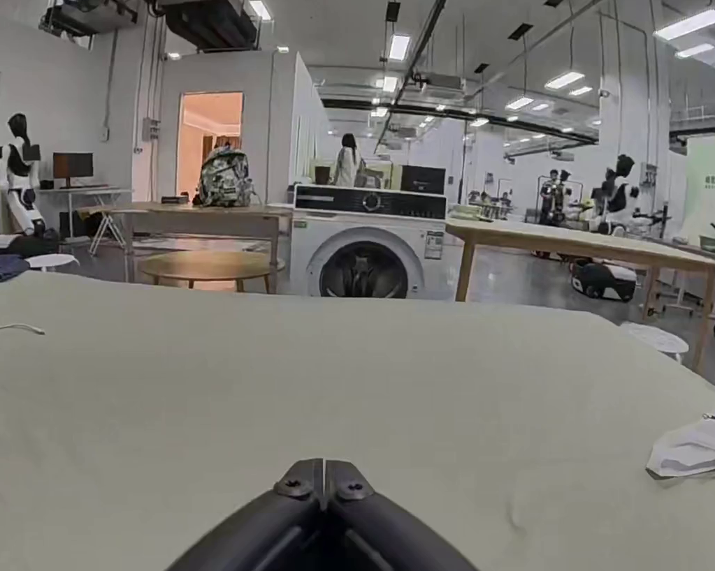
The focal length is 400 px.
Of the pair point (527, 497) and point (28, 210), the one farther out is point (28, 210).
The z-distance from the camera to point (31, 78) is three hundred sixty-one centimetres.
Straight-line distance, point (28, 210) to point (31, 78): two hundred forty-eight centimetres.
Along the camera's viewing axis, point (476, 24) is seven hundred sixty-five centimetres out.
